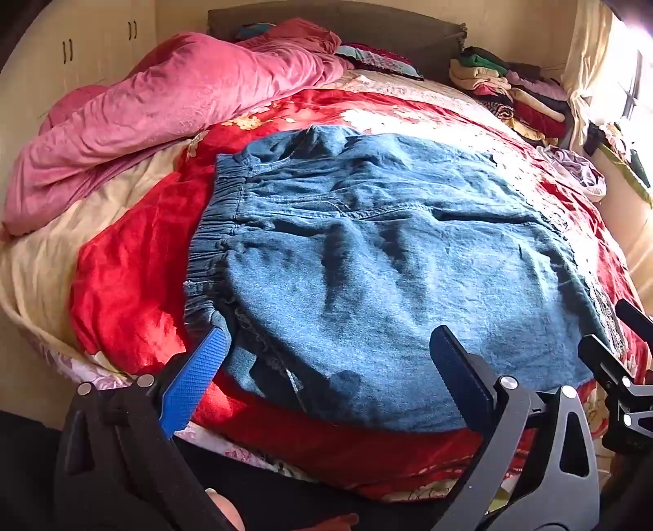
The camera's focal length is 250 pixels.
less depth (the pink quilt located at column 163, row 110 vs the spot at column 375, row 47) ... The pink quilt located at column 163, row 110
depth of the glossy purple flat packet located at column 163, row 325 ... Not in frame
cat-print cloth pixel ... No cat-print cloth in this image
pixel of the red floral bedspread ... column 131, row 278
